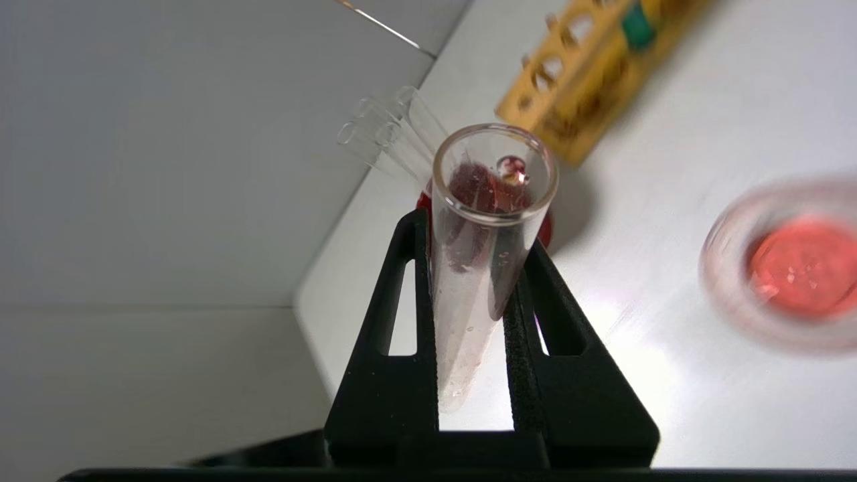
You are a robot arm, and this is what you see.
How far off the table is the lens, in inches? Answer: about 13.2 in
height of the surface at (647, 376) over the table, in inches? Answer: about 0.0 in
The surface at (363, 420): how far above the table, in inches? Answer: about 11.3 in
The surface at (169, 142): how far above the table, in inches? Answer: about 8.6 in
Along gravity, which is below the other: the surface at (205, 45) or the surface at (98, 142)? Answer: the surface at (205, 45)
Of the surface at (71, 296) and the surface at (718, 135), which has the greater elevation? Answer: the surface at (71, 296)
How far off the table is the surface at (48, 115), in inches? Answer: about 11.9 in
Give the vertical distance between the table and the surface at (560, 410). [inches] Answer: about 10.4 in
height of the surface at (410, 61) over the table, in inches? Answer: about 1.1 in
